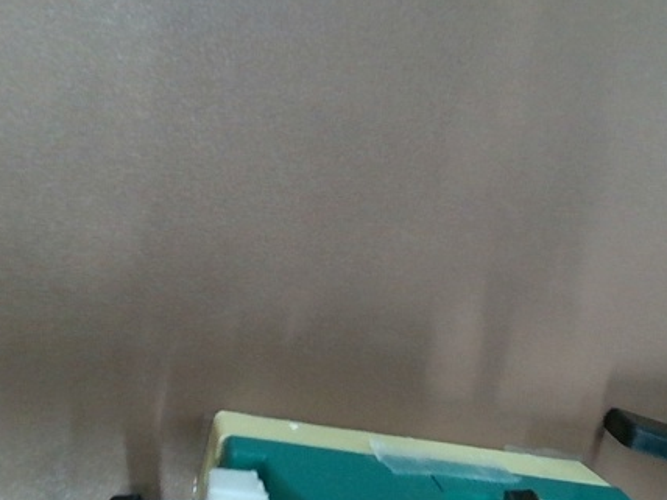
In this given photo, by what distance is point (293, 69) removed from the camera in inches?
5.91

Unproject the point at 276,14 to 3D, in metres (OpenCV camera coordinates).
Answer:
(-0.013, -0.056, 0.148)

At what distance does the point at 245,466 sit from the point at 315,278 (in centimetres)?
5.0

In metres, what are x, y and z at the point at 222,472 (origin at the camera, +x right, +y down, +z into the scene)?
(-0.024, 0.048, 0.129)

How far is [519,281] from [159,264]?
0.100m

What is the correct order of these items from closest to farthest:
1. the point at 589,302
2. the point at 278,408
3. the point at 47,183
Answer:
1. the point at 47,183
2. the point at 278,408
3. the point at 589,302

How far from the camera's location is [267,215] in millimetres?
153

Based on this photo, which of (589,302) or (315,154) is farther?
(589,302)

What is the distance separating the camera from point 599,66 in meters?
0.171

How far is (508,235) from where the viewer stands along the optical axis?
0.561ft

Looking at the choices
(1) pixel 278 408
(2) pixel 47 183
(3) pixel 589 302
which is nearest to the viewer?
(2) pixel 47 183

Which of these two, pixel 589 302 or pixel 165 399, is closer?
pixel 165 399

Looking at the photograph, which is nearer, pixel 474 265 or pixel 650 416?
pixel 474 265

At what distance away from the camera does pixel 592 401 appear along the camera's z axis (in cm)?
18.6

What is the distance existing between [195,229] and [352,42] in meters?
0.061

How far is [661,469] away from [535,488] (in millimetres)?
74

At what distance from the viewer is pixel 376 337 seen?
16.4cm

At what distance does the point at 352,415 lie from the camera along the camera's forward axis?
0.165m

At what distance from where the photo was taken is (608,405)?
0.188m

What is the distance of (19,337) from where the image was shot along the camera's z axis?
142 millimetres

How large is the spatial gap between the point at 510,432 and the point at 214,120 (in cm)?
12.4

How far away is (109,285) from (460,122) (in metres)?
0.099

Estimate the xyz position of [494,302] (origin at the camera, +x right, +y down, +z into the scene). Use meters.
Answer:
(0.047, 0.015, 0.172)
